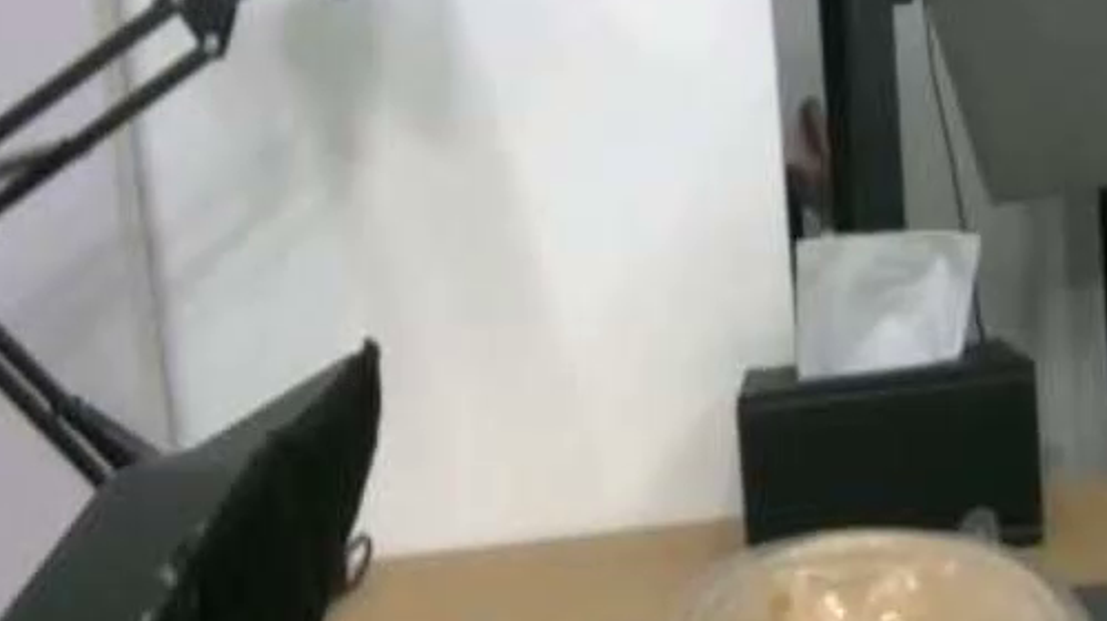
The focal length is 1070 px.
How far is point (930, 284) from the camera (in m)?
0.759
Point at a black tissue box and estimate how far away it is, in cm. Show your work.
Position in the image: (912, 449)
Edge pixels: (743, 453), (1040, 442)
Apparent size = sqrt((1040 - 743)**2 + (453 - 442)**2) = 297 px
Physical size ~ 19.8 cm
Depth = focal length * physical size / apparent size = 1070 * 19.8 / 297 = 71.3 cm
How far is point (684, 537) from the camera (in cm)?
86.3
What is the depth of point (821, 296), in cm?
75.7
